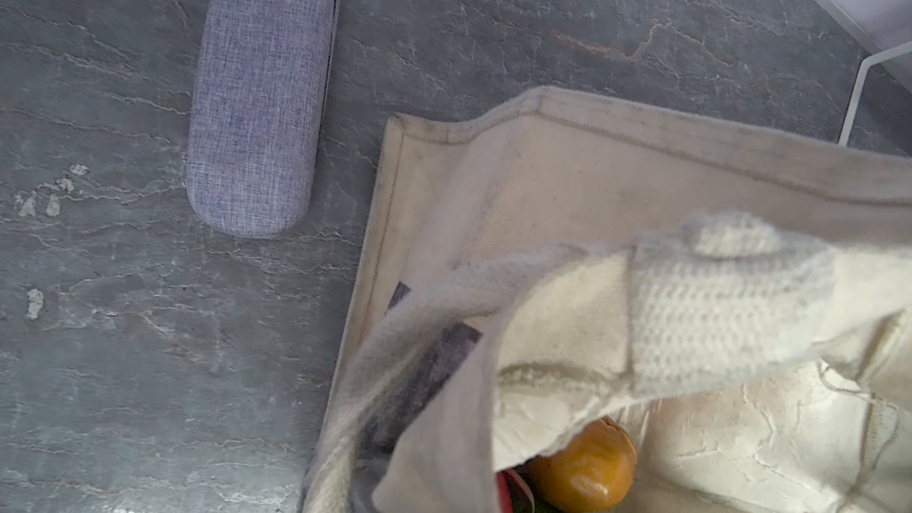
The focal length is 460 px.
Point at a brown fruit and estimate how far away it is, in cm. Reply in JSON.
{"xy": [583, 477], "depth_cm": 25.4}
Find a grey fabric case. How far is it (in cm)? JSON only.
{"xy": [268, 32], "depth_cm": 25.0}
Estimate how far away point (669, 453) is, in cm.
31.5
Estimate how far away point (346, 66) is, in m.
0.297
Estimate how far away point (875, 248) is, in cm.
8.2
